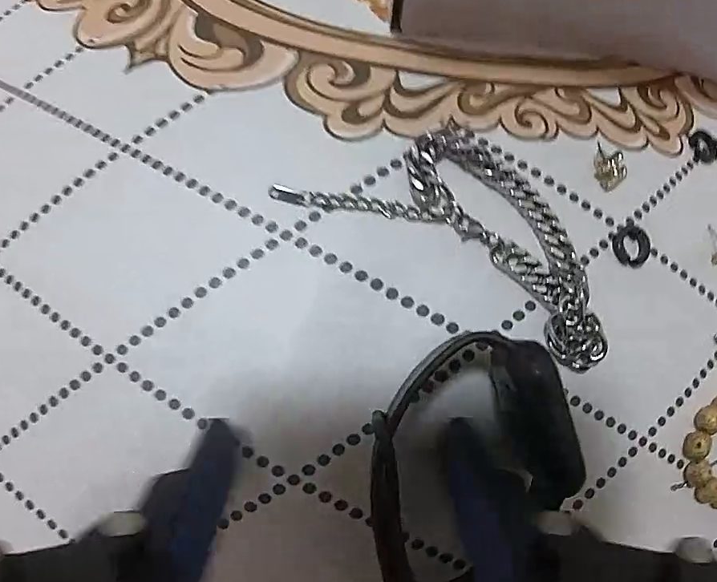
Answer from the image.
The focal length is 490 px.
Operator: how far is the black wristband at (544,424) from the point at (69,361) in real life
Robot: 12.8 cm
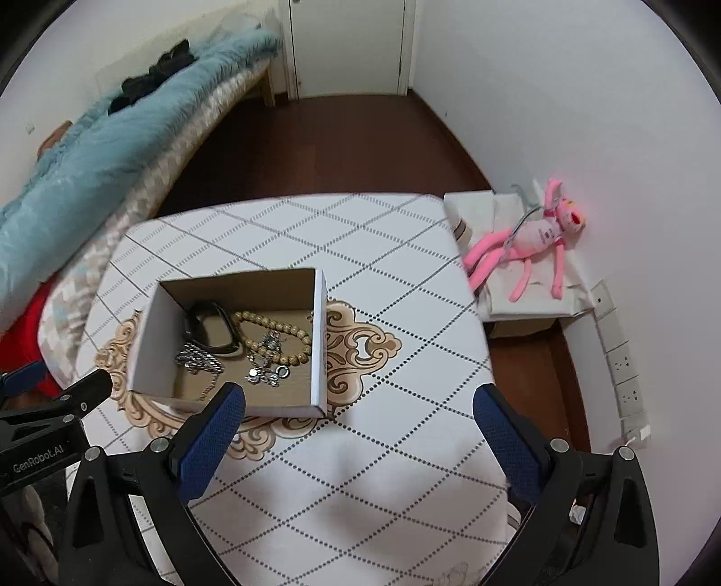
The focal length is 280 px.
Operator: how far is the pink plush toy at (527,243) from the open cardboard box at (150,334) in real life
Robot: 78.5 cm
